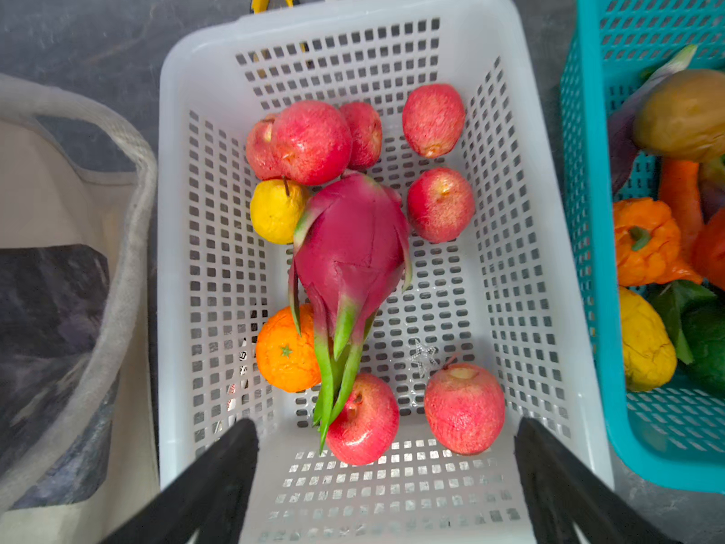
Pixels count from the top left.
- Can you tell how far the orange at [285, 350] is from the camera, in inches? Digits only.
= 9.5
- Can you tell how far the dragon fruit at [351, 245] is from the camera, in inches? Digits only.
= 8.3
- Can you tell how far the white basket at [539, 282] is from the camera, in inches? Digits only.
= 7.6
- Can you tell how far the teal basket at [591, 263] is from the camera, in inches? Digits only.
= 7.1
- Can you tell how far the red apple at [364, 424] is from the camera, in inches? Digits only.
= 8.7
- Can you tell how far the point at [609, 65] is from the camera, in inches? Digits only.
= 10.9
